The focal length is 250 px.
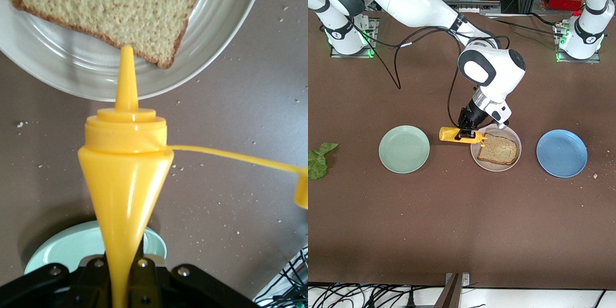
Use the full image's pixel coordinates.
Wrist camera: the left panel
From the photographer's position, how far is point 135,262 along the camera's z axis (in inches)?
4.61

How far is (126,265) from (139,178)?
0.042 metres

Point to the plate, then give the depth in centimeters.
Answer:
(66,61), 18.6 centimeters

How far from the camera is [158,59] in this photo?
0.195 metres

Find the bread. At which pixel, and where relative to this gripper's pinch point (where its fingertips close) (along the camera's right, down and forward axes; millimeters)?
(130, 16), offset (1, -156, 8)

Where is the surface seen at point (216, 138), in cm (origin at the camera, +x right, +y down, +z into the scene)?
(7.3, -1.9, 29.6)

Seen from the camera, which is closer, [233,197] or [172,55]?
[172,55]

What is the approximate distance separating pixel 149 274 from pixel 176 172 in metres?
0.206

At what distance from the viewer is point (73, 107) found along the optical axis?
0.222 m

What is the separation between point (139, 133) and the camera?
10.6 cm

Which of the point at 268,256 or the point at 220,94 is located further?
the point at 268,256

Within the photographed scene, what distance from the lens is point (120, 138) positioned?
10.5cm

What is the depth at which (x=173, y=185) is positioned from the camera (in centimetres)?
32.6

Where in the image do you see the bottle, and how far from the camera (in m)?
(125, 185), 0.106 m

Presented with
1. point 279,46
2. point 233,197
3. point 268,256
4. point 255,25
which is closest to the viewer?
point 255,25

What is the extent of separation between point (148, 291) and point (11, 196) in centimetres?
22.8

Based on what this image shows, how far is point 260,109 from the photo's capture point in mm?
288

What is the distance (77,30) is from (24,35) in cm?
3.6

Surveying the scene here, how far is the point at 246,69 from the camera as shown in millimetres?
250

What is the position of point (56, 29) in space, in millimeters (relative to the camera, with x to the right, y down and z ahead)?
(-71, -90, 176)
